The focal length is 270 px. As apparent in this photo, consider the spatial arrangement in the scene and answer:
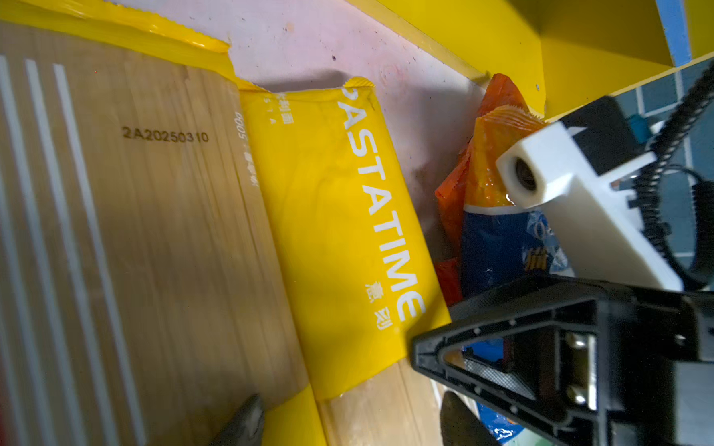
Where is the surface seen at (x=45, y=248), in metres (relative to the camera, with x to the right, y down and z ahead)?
(-0.084, 0.006, 0.071)

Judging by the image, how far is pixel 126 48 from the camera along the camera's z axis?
10.0 cm

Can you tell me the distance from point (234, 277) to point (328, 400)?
59 millimetres

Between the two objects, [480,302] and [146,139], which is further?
[480,302]

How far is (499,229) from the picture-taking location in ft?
0.577

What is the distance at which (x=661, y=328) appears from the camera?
0.310ft

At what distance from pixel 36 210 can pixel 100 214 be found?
13 millimetres

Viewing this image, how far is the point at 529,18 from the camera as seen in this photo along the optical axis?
16.02 inches

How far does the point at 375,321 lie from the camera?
0.117 meters

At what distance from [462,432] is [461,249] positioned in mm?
146

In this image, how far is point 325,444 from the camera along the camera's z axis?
3.84 inches

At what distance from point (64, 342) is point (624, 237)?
7.41 inches

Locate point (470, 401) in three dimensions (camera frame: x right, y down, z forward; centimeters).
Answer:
(5.7, 8.4, 12.9)

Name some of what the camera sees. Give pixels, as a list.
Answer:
- orange bag [493, 152]

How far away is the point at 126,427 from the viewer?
0.228 ft

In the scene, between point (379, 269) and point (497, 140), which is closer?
point (379, 269)

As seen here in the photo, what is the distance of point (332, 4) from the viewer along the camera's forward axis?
20.0cm

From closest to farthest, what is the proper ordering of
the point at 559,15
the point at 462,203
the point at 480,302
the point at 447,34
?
the point at 480,302 → the point at 462,203 → the point at 447,34 → the point at 559,15
